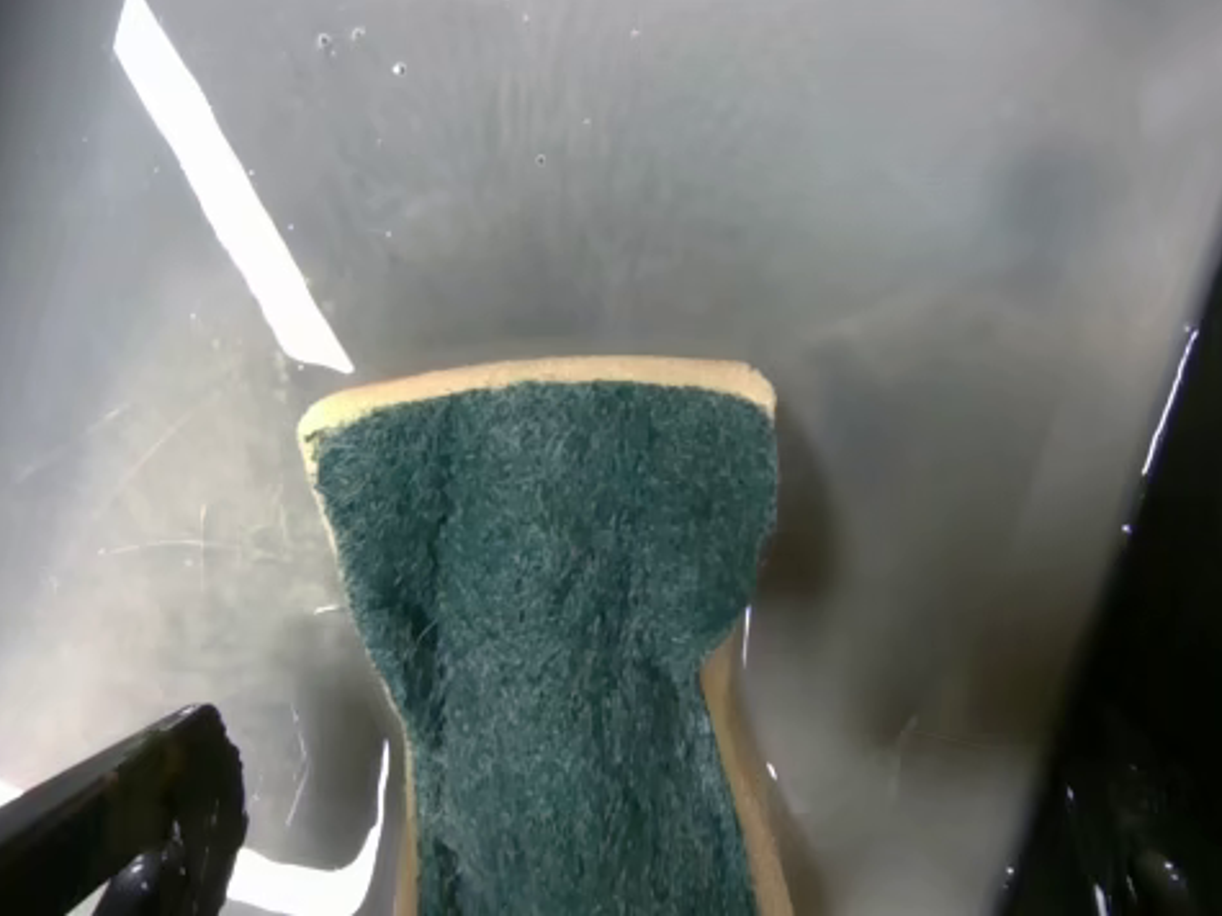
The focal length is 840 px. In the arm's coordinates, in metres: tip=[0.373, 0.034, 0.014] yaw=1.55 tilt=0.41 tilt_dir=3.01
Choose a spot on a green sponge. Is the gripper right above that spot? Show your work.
Green sponge: at (554, 608)
Spot straight below the gripper: (646, 749)
Error right in the picture: about -0.009 m
Error up in the picture: about 0.018 m
Picture right, in the arm's axes = (cos(yaw), sin(yaw)) = (cos(1.55), sin(1.55)) = (0.021, 1.000)
Picture up, in the arm's axes = (-sin(yaw), cos(yaw)) = (-1.000, 0.021)
Move = error right * picture right + error up * picture up = -0.009 * (0.021, 1.000) + 0.018 * (-1.000, 0.021) = (-0.018, -0.009) m
Goal = tip + move = (0.373, 0.034) + (-0.018, -0.009) = (0.355, 0.025) m
Length of the move = sqrt((-0.018)^2 + (-0.009)^2) = 0.02012 m
Lined up (within 0.02 m)? 0.02012 >= 0.02, so no
